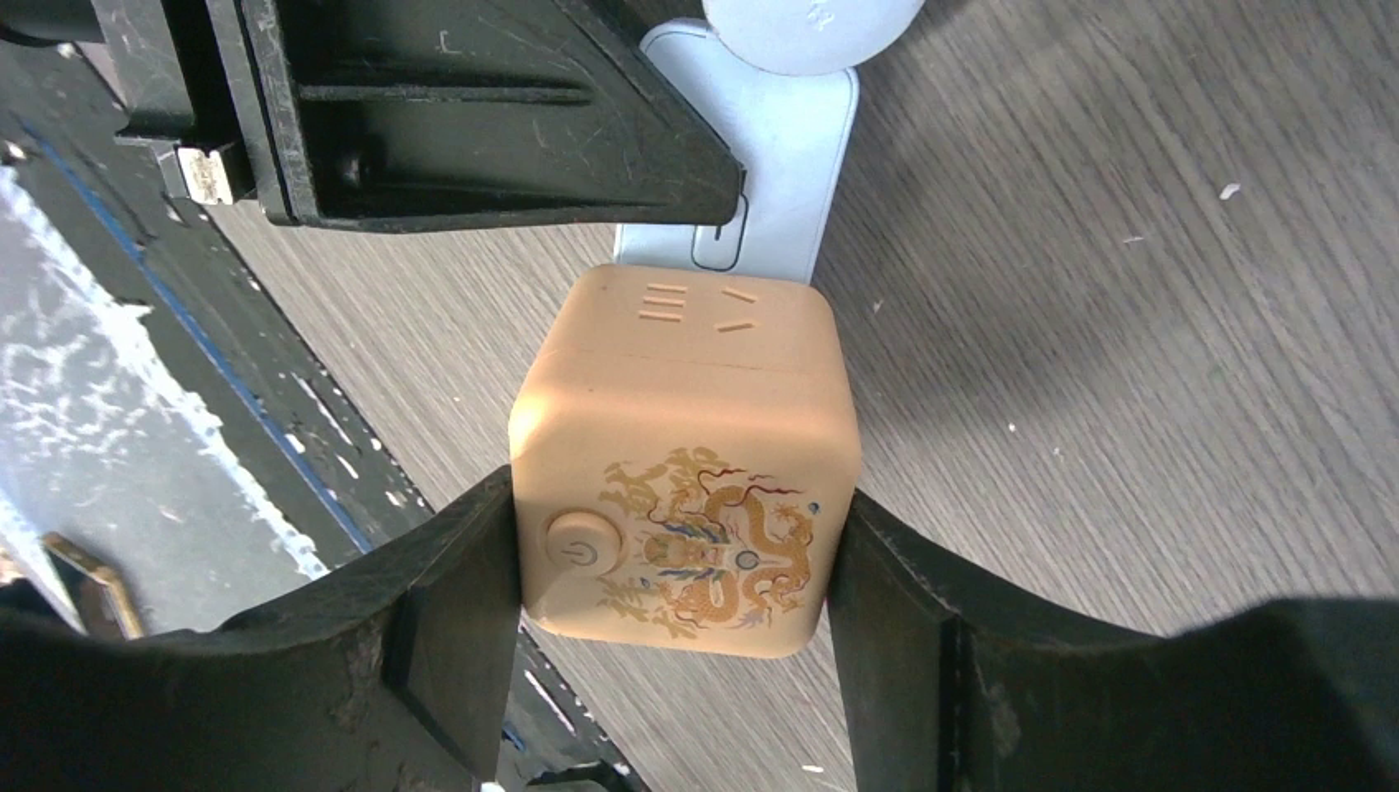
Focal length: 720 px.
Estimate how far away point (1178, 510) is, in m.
0.17
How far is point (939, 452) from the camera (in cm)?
19.2
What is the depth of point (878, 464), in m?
0.20
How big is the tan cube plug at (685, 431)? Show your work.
True size ~ 7.2 cm
Edge pixels: (663, 646), (703, 272)
Apparent size = sqrt((703 - 663)**2 + (646 - 272)**2) = 376 px
